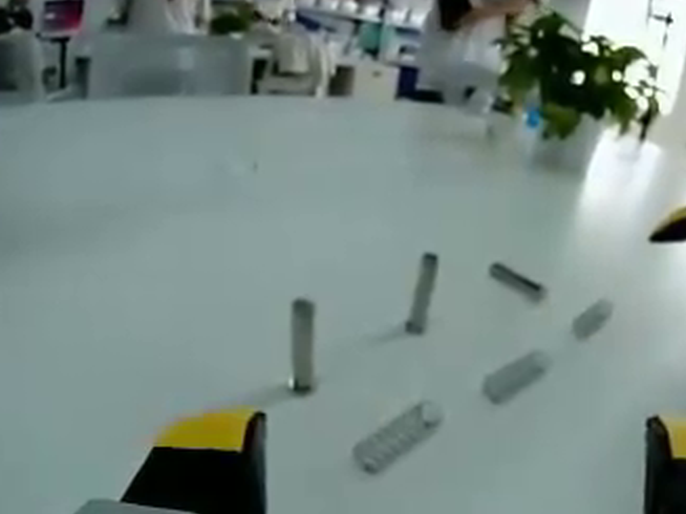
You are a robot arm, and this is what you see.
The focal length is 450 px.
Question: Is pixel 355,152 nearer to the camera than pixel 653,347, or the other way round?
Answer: Pixel 653,347

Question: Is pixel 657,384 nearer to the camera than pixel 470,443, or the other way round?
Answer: Pixel 470,443

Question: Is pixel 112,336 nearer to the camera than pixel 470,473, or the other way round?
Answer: Pixel 470,473

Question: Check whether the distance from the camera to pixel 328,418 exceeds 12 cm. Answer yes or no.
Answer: Yes

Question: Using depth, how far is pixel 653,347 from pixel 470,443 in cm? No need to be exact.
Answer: 20 cm

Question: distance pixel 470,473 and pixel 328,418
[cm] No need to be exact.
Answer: 8 cm

